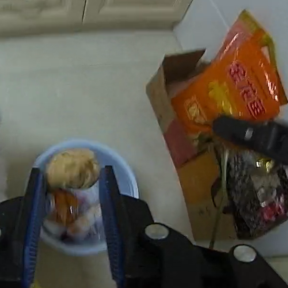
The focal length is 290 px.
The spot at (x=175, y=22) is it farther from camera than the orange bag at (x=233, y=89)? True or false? True
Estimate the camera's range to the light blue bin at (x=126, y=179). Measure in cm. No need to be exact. 66cm
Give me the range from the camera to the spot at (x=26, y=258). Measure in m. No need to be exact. 0.07m
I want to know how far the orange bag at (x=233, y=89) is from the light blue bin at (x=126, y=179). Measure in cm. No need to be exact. 40cm
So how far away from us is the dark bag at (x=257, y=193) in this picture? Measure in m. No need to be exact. 0.71m
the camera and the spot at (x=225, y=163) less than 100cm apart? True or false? True
